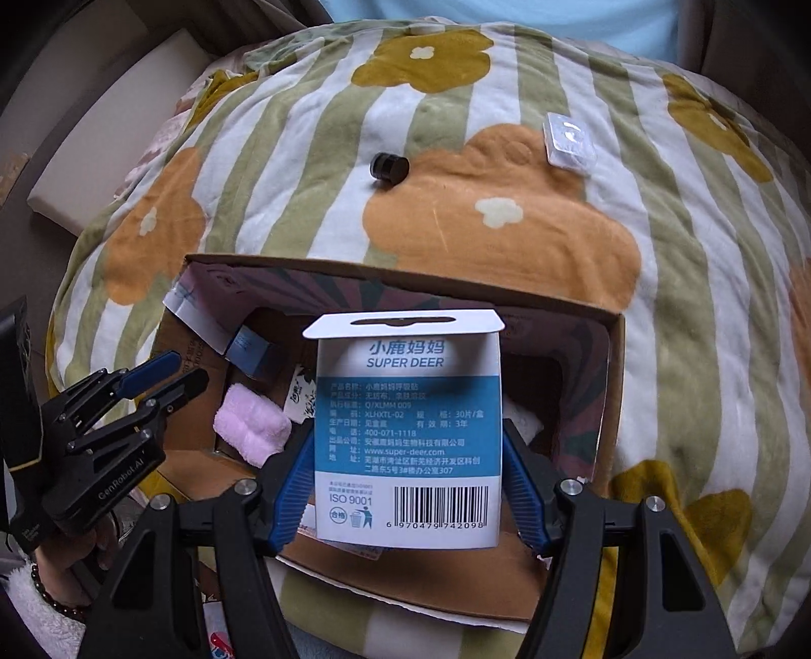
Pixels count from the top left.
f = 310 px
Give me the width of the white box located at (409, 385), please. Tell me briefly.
Side to side, the width of the white box located at (409, 385) is about 0.063m.
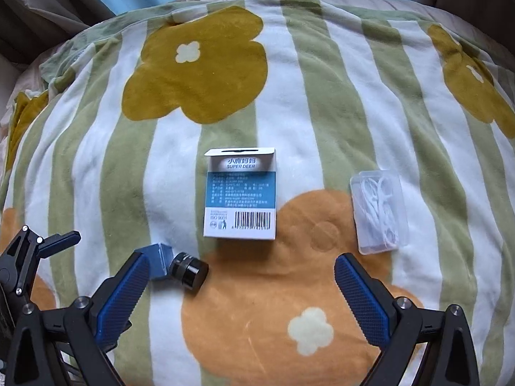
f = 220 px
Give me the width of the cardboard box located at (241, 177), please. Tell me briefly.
Side to side, the width of the cardboard box located at (241, 177) is about 0.065m.
